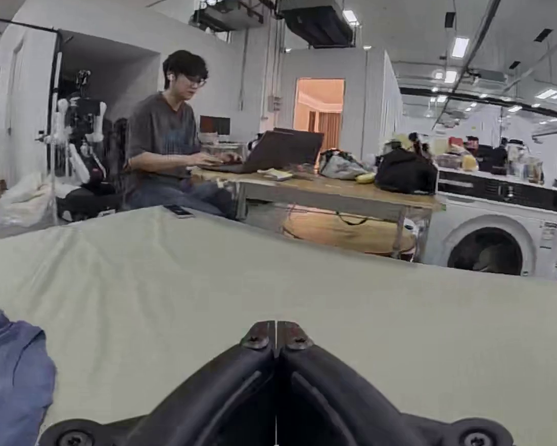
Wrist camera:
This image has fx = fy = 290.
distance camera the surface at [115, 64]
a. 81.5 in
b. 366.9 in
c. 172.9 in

c

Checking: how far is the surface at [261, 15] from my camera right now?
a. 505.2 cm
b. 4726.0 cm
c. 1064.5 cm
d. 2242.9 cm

a

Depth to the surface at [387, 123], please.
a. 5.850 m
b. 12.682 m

a

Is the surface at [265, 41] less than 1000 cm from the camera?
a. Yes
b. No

a

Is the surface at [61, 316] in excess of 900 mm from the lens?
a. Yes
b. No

b

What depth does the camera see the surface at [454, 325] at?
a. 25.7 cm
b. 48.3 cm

b

